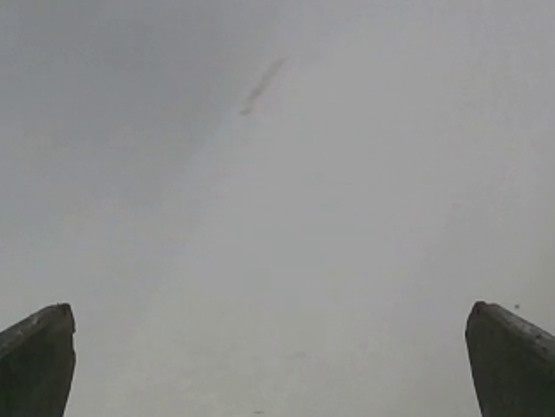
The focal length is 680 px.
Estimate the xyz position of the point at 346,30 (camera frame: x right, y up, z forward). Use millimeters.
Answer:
(26, 66, 255)

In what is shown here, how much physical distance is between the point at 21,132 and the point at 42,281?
0.164ft

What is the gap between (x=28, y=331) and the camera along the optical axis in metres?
0.130

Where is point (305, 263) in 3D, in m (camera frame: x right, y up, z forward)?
(0.011, -0.021, 0.259)

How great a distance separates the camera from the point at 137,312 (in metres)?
0.239

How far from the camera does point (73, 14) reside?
222mm

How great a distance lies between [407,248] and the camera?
27.4 cm

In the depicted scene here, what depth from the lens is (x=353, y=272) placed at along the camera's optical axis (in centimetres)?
26.7

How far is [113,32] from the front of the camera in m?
0.227

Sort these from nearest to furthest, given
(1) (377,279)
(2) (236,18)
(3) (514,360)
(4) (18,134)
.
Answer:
(3) (514,360) < (4) (18,134) < (2) (236,18) < (1) (377,279)

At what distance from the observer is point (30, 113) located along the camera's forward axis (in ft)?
0.724

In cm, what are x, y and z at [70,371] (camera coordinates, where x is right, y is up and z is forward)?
(-4.7, -3.7, 15.0)

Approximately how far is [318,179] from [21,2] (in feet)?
0.388

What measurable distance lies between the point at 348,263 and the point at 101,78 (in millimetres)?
115

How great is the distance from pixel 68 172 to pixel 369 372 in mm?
142

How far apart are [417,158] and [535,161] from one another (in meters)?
0.059

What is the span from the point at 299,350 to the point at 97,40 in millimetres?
135

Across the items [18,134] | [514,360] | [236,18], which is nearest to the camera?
[514,360]

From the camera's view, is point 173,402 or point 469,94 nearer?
point 173,402

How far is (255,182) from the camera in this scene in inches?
9.80

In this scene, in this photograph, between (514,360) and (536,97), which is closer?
(514,360)

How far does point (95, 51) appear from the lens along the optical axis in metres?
0.226
